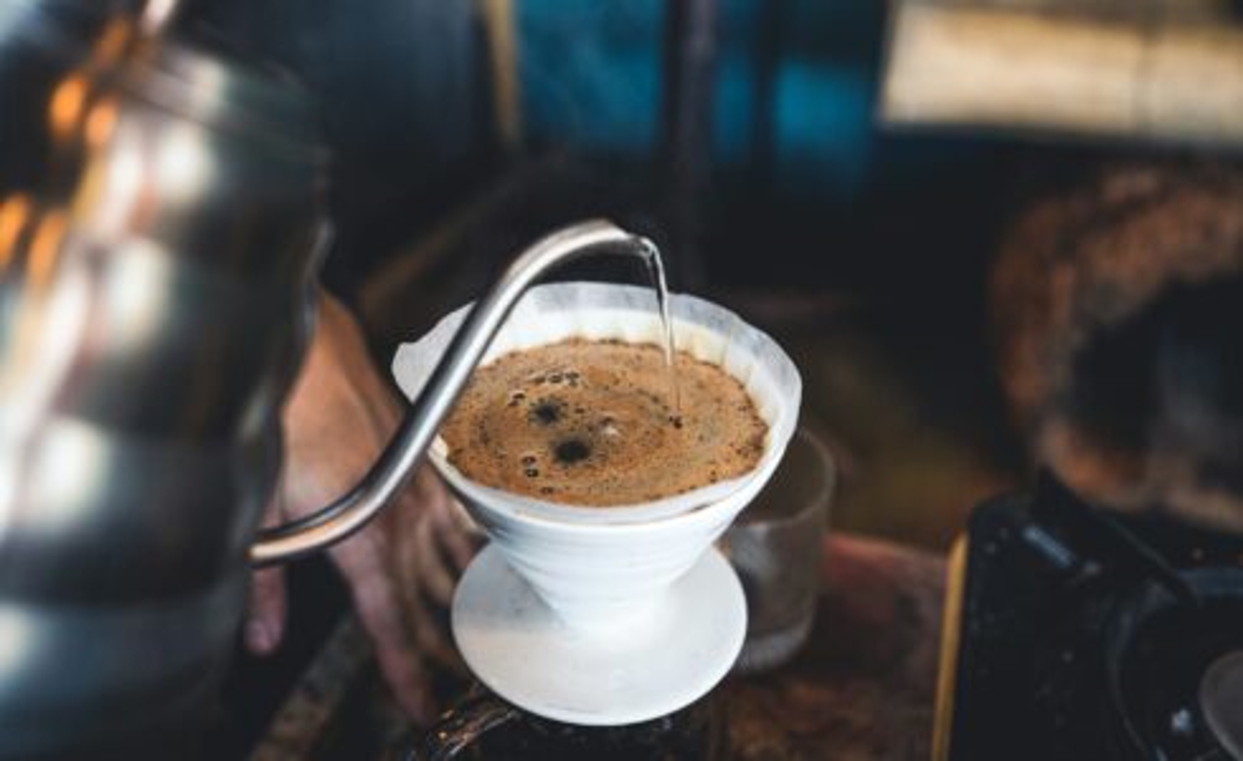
(1) Out of the white ceramic dripper at (617,539) and the paper coffee filter at (632,328), which is closer in? Return JSON.
Solution: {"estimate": "white ceramic dripper"}
(2) Tell me how long the dripper base at (599,653) is, end to end. Report lengths in mm. Return JSON.
Solution: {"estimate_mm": 92}
(3) What's the white ceramic dripper at (617,539)'s width (mm)? Return JSON.
Solution: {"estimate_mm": 111}
(4) How far away does the dripper base at (599,653) sit from the point where this was shot (mm)? Return JSON.
Solution: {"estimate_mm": 584}
(5) Guess the length of the paper coffee filter at (632,328). Report lengths in mm. Return JSON.
Solution: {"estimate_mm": 137}
